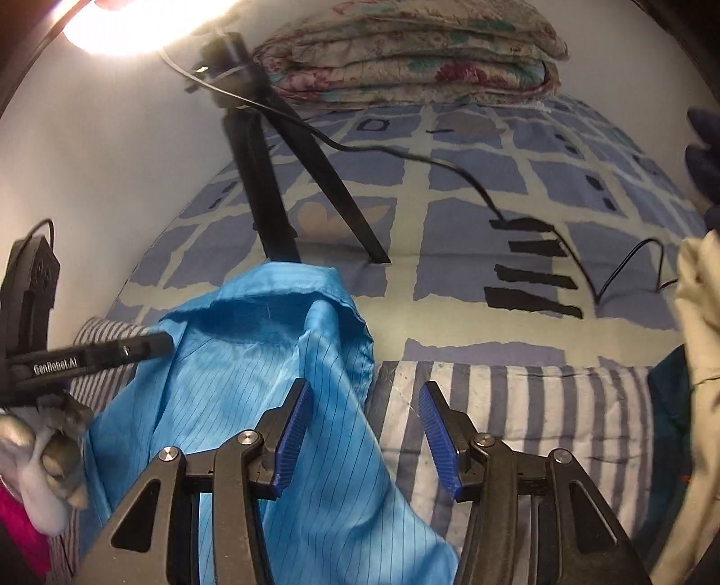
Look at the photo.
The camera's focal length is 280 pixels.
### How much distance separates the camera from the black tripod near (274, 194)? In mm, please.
Roughly 141 millimeters.

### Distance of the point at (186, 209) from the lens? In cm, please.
43.3 centimeters from the camera.

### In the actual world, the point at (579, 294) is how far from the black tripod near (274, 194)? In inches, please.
About 9.0 inches, straight-line.

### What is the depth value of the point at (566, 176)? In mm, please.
Close to 271 millimeters.

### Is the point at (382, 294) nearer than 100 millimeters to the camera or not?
No

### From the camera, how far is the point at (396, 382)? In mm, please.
Its depth is about 155 millimeters.

